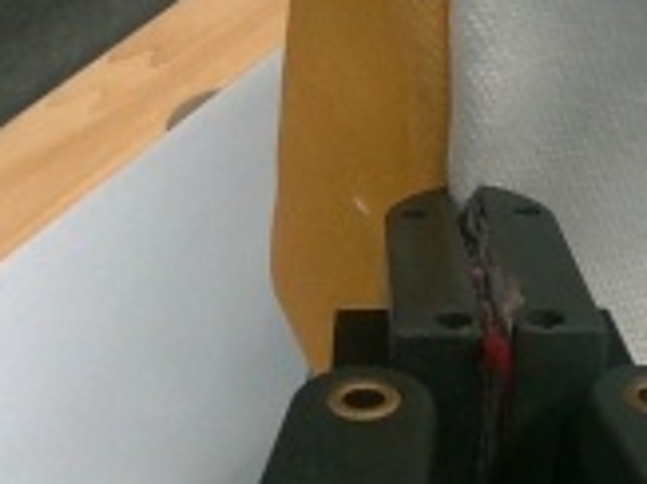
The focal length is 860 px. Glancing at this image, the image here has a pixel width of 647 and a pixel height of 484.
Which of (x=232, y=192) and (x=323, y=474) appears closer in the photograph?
(x=323, y=474)

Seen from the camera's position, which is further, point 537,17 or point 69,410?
point 69,410

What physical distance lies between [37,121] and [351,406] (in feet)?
1.275

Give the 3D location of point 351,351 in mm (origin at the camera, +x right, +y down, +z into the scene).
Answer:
(3, 11, 91)

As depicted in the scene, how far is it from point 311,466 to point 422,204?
5.9 cm

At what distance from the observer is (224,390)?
0.309 meters

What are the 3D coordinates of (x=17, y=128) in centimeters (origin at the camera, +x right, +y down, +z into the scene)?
(-14.7, -5.5, 42.8)

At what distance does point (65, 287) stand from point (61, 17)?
124.0cm

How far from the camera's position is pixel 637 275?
0.138 meters

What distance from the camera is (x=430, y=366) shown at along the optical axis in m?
0.081

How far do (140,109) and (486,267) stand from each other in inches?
14.02

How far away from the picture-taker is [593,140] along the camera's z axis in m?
0.131

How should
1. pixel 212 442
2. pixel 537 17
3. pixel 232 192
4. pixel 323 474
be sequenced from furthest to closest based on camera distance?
pixel 232 192
pixel 212 442
pixel 537 17
pixel 323 474

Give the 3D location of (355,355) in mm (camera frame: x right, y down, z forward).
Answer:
(3, 12, 91)

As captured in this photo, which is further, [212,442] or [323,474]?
[212,442]

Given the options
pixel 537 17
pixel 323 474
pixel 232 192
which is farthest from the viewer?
pixel 232 192

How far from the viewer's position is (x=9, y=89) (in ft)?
4.494

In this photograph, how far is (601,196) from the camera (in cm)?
13.6

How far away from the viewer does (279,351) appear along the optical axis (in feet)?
1.039

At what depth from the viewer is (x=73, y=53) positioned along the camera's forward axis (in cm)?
141.0

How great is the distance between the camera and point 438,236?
102 millimetres

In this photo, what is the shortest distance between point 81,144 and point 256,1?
12.8 centimetres
